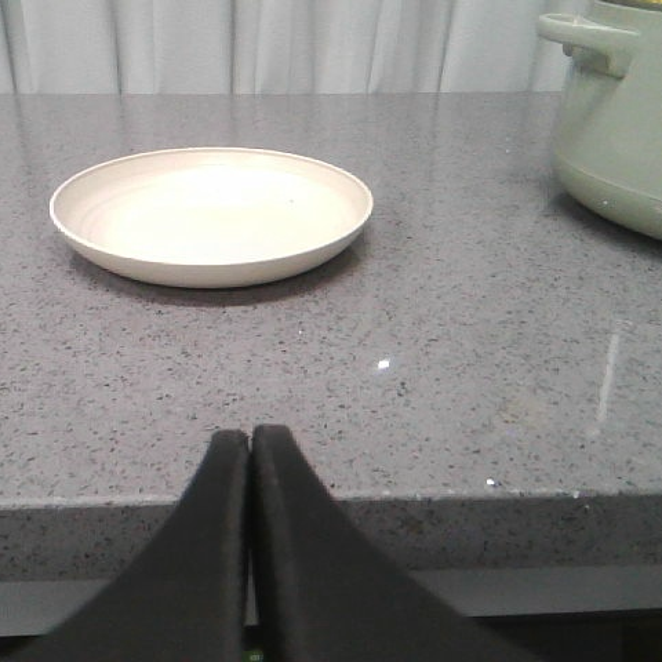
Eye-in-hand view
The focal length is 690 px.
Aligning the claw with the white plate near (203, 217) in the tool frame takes 2 cm left and 4 cm down.
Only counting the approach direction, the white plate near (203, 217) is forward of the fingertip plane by 34 cm.
